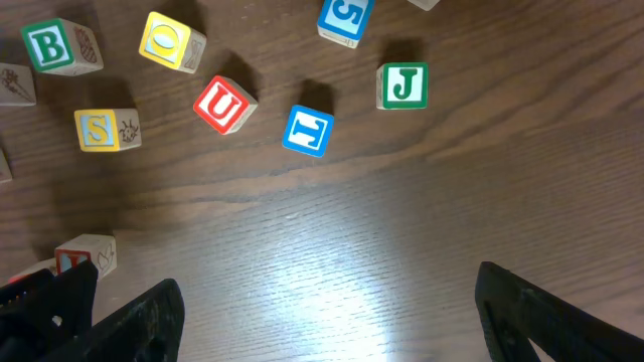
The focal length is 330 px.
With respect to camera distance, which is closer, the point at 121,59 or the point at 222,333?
the point at 121,59

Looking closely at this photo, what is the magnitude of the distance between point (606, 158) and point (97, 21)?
0.410 meters

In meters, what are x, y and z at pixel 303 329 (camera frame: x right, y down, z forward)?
(-0.014, 0.137, 0.297)

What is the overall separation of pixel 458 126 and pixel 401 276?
13.4 cm

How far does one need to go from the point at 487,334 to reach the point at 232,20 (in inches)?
9.81

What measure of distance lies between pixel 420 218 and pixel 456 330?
0.369 feet

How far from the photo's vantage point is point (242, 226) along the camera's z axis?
278 millimetres

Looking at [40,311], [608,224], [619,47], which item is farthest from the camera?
[608,224]

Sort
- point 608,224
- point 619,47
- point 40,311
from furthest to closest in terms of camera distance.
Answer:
1. point 608,224
2. point 619,47
3. point 40,311

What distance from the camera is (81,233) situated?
0.285m

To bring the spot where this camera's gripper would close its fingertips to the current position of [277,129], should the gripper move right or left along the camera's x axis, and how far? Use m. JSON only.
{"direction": "left", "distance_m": 0.033}

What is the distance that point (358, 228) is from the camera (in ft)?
0.902

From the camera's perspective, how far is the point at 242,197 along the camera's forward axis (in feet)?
0.893

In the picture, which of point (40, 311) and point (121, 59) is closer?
point (40, 311)

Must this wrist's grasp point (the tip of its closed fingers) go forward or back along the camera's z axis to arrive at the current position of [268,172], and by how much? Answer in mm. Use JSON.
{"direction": "forward", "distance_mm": 172}

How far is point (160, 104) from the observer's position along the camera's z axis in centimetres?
25.8

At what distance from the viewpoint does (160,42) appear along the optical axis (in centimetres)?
21.8

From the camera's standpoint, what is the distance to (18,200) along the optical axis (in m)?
0.280

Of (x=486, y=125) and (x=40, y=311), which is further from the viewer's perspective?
(x=486, y=125)

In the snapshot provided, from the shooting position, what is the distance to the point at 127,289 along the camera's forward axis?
29.5cm

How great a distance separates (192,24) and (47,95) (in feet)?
0.436

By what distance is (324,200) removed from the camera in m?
0.270

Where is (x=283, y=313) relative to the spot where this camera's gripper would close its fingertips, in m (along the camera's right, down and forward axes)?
(-0.032, 0.086, 0.199)

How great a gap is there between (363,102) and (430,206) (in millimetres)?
101

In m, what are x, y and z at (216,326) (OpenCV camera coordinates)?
(-0.094, 0.135, 0.300)

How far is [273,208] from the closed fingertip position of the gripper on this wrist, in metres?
0.183

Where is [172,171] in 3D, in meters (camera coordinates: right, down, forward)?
(-0.121, -0.007, 0.270)
